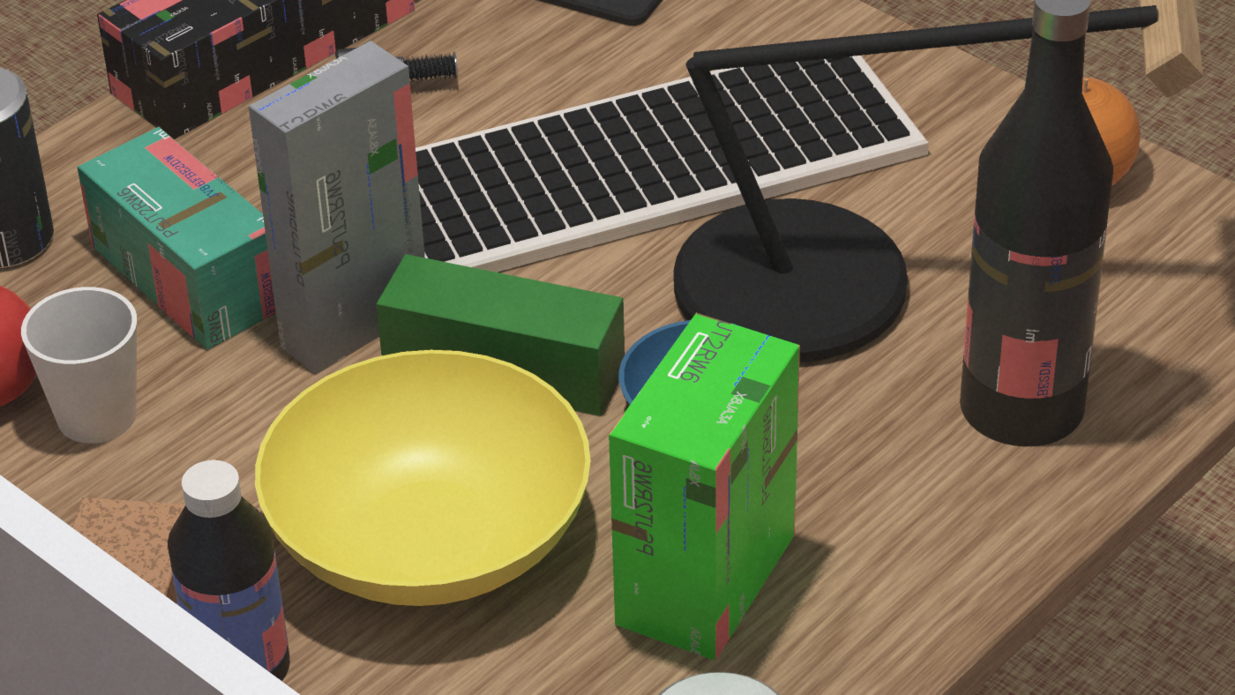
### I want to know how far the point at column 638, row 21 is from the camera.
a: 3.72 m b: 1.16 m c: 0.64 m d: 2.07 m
d

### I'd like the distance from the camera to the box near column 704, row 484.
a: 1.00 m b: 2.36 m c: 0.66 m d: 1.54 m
d

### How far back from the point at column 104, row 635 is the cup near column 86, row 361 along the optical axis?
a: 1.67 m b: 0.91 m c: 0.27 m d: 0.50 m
d

